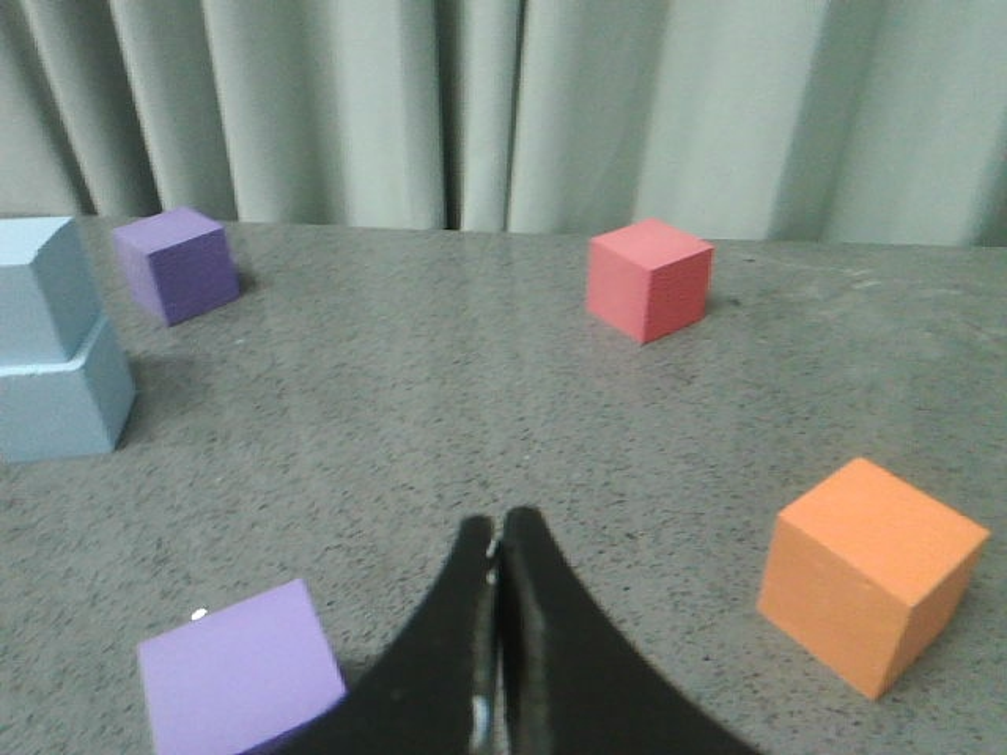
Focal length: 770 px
For reaching the pale blue block at <51, 305>, does the orange cube at <872, 559> go up or down in the picture?
[1] up [2] down

1

Seen from the wrist camera, is moving the pale blue block at <51, 305> toward the orange cube at <872, 559> a move to the right or to the left?
[1] right [2] left

1

Do you think the orange cube at <872, 559> is too wide for the gripper fingers if they open to 0.1 meters?
[1] No [2] Yes

1

